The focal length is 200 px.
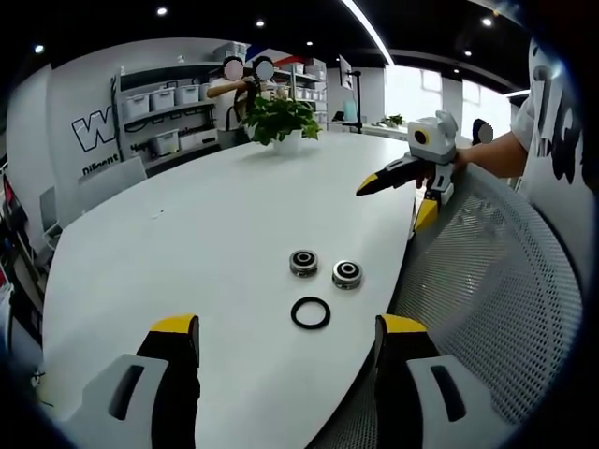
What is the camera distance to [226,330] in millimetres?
205

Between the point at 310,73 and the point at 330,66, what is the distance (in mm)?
1569

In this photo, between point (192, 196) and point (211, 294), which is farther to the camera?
point (192, 196)

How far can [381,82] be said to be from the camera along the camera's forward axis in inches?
155.06

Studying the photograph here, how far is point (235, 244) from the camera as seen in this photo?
13.75 inches

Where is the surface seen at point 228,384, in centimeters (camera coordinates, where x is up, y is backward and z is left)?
(-16.3, -14.7, 6.8)

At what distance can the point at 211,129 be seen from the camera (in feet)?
7.687

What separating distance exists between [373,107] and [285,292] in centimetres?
577.0

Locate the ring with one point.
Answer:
(309, 312)

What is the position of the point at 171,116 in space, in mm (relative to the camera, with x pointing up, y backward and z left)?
(1513, -2019, 1686)

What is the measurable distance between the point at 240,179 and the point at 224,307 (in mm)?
519

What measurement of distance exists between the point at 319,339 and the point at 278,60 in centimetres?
474.8

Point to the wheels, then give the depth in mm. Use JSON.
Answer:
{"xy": [302, 263], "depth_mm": 277}

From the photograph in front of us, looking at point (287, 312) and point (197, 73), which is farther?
point (197, 73)

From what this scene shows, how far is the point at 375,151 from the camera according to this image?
3.294ft

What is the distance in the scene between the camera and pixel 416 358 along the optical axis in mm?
57

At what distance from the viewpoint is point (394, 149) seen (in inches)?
43.41

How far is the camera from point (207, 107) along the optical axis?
2235mm

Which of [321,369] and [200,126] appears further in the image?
[200,126]
